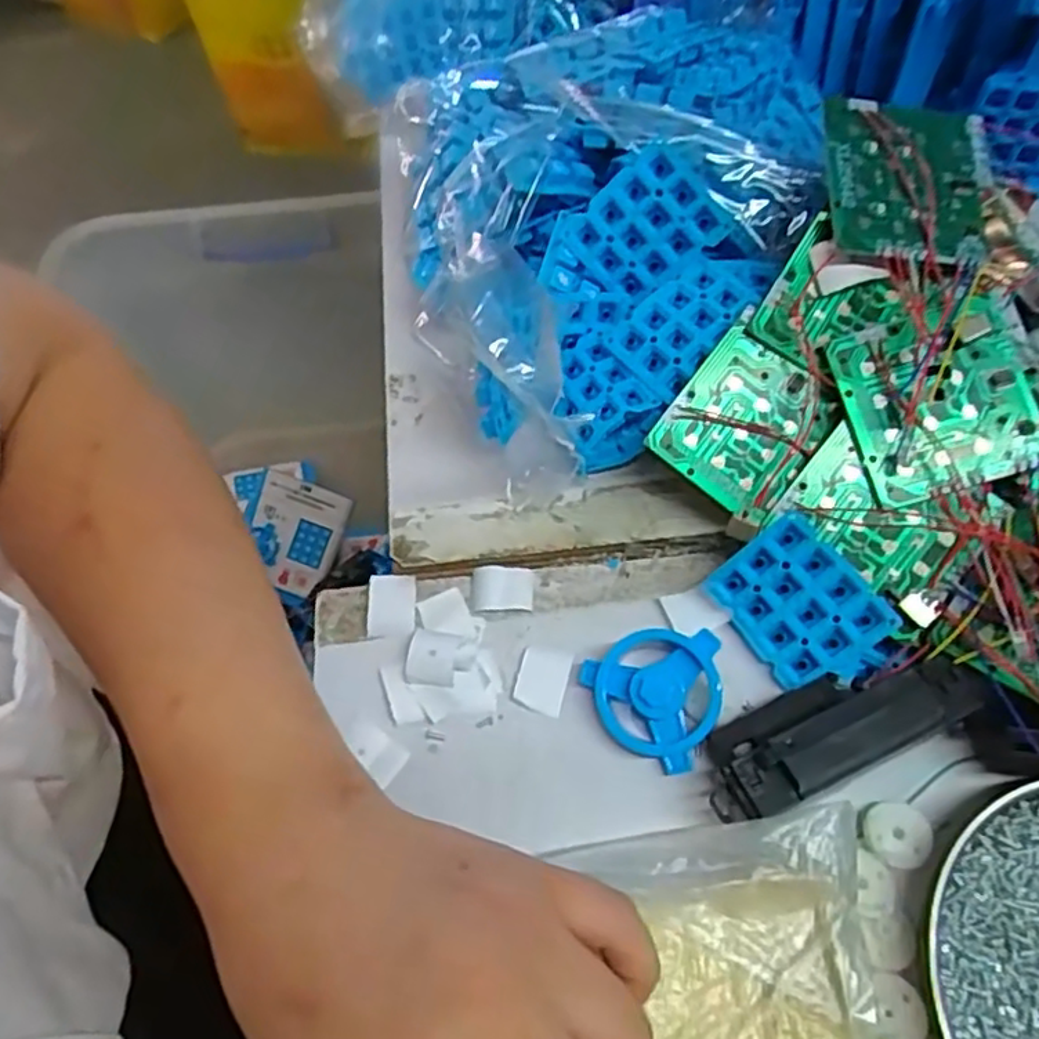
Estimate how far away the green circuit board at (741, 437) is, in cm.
33.3
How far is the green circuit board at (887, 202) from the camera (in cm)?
32.8
